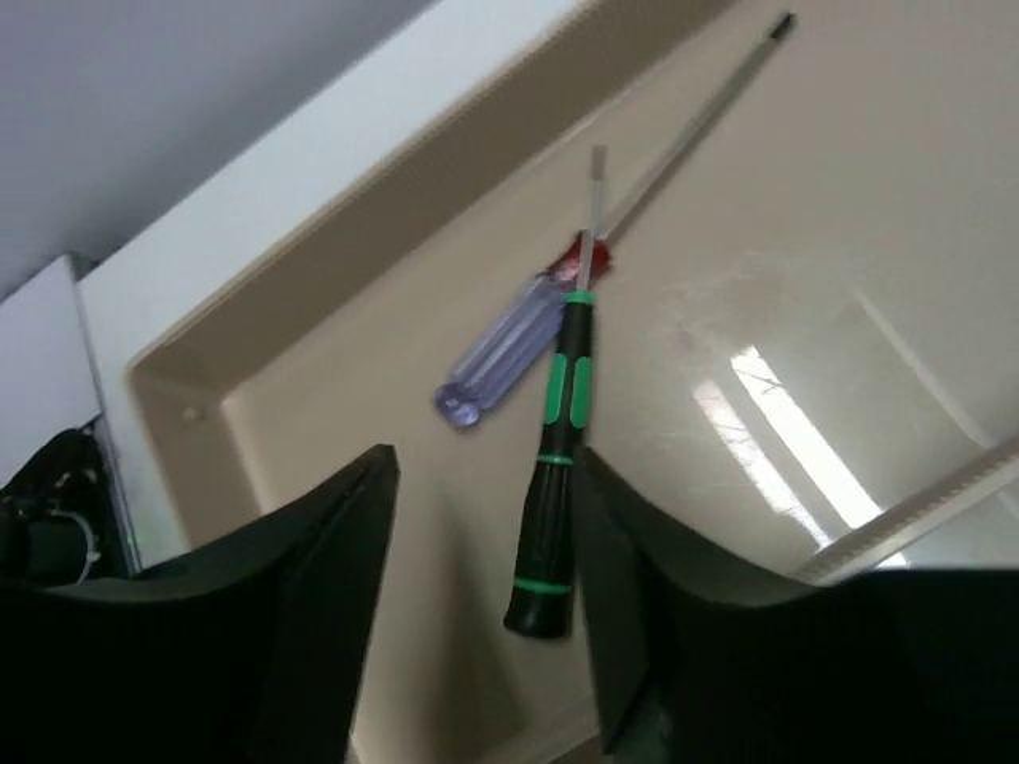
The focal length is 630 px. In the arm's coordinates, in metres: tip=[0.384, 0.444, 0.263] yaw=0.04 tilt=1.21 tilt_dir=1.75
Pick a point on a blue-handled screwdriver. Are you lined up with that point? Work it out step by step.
Blue-handled screwdriver: at (497, 363)
Where the gripper would land if lowered vertically: (524, 480)
Error right in the image ~ -0.009 m
Error up in the image ~ 0.035 m
Image right, in the arm's axes = (cos(yaw), sin(yaw)) = (cos(0.04), sin(0.04)) = (0.999, 0.040)
Image up, in the arm's axes = (-sin(yaw), cos(yaw)) = (-0.040, 0.999)
Move = error right * image right + error up * image up = -0.009 * (0.999, 0.040) + 0.035 * (-0.040, 0.999) = (-0.010, 0.035) m
New position = tip + move = (0.384, 0.444) + (-0.010, 0.035) = (0.374, 0.479) m
Length of the move = sqrt((-0.010)**2 + 0.035**2) = 0.036 m
Lined up (within 0.02 m)? 0.036 >= 0.02, so no
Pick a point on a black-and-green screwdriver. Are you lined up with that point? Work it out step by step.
Black-and-green screwdriver: at (558, 462)
Where the gripper would land if lowered vertically: (524, 480)
Error right in the image ~ 0.010 m
Error up in the image ~ 0.005 m
Image right, in the arm's axes = (cos(yaw), sin(yaw)) = (cos(0.04), sin(0.04)) = (0.999, 0.040)
Image up, in the arm's axes = (-sin(yaw), cos(yaw)) = (-0.040, 0.999)
Move = error right * image right + error up * image up = 0.010 * (0.999, 0.040) + 0.005 * (-0.040, 0.999) = (0.010, 0.005) m
New position = tip + move = (0.384, 0.444) + (0.010, 0.005) = (0.394, 0.449) m
Length of the move = sqrt(0.010**2 + 0.005**2) = 0.011 m
Lined up (within 0.02 m)? 0.011 < 0.02, so yes
